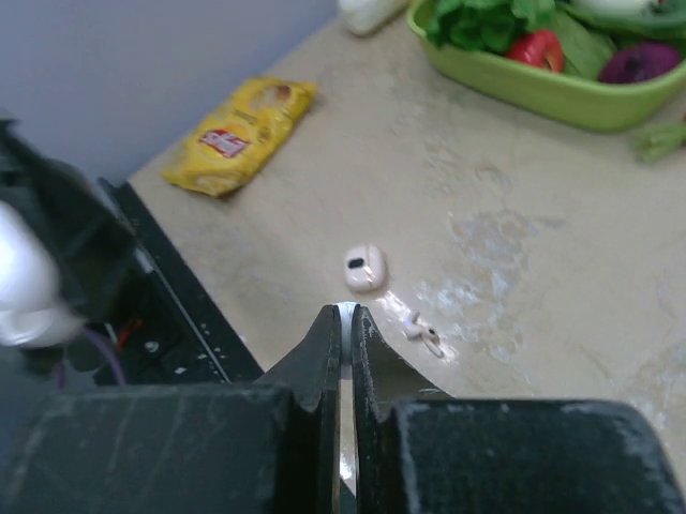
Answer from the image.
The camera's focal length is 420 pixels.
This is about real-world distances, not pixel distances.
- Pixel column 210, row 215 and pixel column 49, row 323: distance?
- 46 cm
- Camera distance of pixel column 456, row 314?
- 42 cm
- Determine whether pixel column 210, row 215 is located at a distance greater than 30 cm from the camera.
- Yes
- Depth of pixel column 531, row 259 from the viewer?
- 43 cm
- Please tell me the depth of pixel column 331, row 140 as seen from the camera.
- 61 cm
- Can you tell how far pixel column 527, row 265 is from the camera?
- 43 cm
